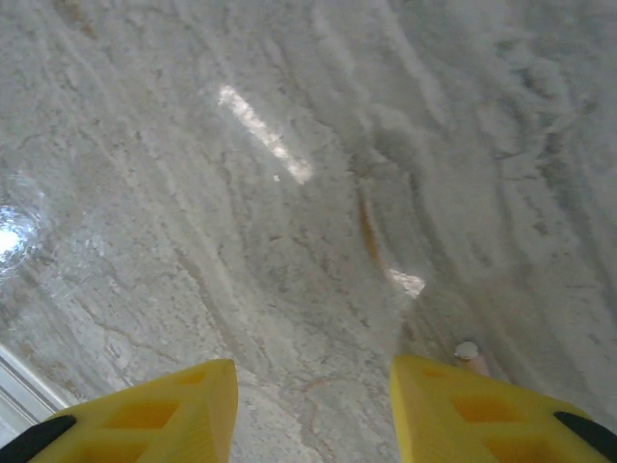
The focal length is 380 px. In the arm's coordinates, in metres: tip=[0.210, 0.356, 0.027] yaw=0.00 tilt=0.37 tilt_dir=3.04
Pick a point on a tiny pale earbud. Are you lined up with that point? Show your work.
Tiny pale earbud: pixel (467, 351)
Where the gripper would land: (330, 341)
Offset right in the image ≈ 0.035 m
Offset up in the image ≈ 0.006 m (as if seen from straight overhead; perspective puts the point's pixel below the landing spot)
Image right, in the arm's axes = (cos(yaw), sin(yaw)) = (cos(0.00), sin(0.00)) = (1.000, 0.000)
Image up, in the arm's axes = (-sin(yaw), cos(yaw)) = (0.000, 1.000)
Move = offset right × image right + offset up × image up = 0.035 × (1.000, 0.000) + 0.006 × (0.000, 1.000) = (0.035, 0.006) m
Target = tip + move = (0.210, 0.356) + (0.035, 0.006) = (0.245, 0.362) m
Length of the move = √(0.035² + 0.006²) = 0.036 m
Lined up (within 0.02 m)? 0.036 ≥ 0.02, so no
